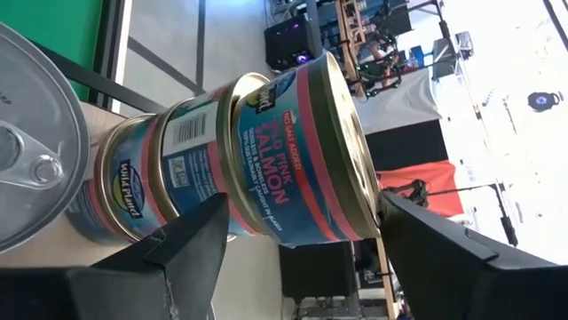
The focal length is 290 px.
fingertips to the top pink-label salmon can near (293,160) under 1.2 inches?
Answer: Yes
